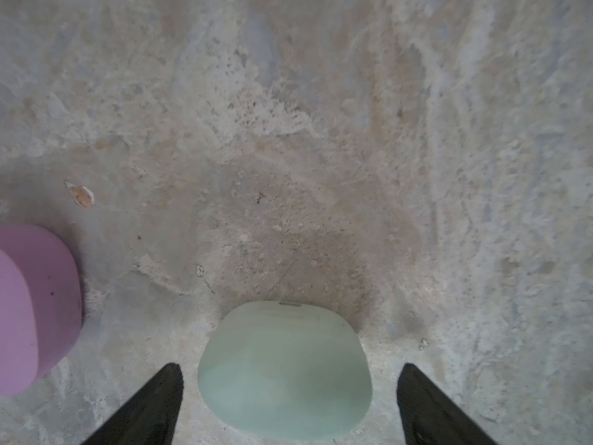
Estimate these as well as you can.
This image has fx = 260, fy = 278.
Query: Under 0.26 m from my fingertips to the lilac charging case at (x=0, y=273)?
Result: Yes.
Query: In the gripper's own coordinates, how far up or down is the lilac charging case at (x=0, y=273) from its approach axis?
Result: Up by 0.035 m.
